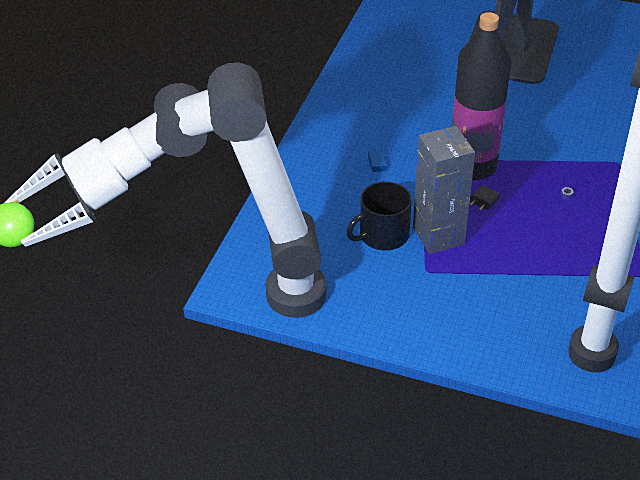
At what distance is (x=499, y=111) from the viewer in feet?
6.07

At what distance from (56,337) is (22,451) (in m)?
0.34

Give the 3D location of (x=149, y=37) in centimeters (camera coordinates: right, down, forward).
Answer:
(-57.7, -68.6, 369.4)

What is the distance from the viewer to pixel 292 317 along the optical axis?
1721mm

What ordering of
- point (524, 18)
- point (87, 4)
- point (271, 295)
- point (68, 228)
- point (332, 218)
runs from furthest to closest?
point (87, 4) > point (524, 18) > point (332, 218) > point (271, 295) > point (68, 228)

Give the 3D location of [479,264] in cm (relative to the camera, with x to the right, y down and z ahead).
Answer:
(26.3, 4.0, 179.8)

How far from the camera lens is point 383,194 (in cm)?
184.8

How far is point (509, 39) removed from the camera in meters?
2.24

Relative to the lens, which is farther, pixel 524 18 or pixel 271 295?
pixel 524 18

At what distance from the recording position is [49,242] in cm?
300.4

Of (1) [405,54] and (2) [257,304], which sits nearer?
(2) [257,304]

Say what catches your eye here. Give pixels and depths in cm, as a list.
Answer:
- mug (383, 226): 178.9 cm
- box (443, 189): 172.0 cm

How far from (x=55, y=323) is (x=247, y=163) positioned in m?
1.44

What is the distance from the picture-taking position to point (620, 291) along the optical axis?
1526 mm

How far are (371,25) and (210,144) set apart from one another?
3.602ft

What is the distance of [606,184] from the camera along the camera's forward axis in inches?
76.07

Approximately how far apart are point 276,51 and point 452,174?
2024 mm

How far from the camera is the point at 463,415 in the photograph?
2575 millimetres
